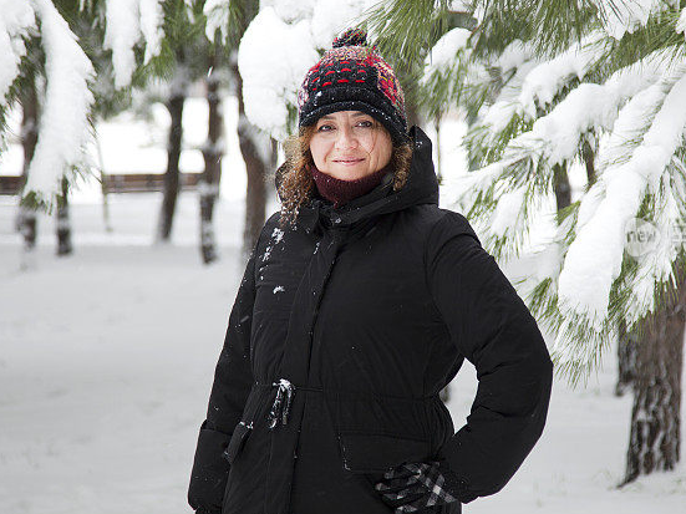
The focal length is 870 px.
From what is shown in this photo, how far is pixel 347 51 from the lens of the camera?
236cm

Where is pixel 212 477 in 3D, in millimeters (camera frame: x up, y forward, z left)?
(-615, 2475, 363)

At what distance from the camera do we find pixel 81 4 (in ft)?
17.9

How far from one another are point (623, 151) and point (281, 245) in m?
1.87

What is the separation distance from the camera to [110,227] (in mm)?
25802

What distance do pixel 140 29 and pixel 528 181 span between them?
2886 millimetres

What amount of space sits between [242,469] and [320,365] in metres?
0.38

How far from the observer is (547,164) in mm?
3968

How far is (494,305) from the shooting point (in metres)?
2.05

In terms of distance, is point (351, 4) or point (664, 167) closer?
point (664, 167)

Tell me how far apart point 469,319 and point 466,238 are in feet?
0.73

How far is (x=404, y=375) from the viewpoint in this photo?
2.15m

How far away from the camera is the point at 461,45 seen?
523 centimetres

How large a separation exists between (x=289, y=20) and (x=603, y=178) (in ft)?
10.8

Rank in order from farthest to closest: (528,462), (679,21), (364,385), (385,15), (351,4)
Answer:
(528,462)
(351,4)
(679,21)
(385,15)
(364,385)

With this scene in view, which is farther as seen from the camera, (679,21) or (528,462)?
(528,462)

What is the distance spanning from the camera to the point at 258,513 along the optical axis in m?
2.24

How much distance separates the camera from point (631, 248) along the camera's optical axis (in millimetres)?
3477

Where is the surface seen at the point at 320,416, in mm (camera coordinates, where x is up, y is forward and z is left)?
(-394, 2171, 54)

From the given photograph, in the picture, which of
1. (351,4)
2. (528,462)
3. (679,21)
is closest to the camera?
(679,21)

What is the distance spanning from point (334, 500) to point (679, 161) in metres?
2.20

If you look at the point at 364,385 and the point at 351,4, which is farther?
the point at 351,4

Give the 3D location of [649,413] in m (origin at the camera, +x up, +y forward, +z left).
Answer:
(-1.17, 6.35, -2.27)
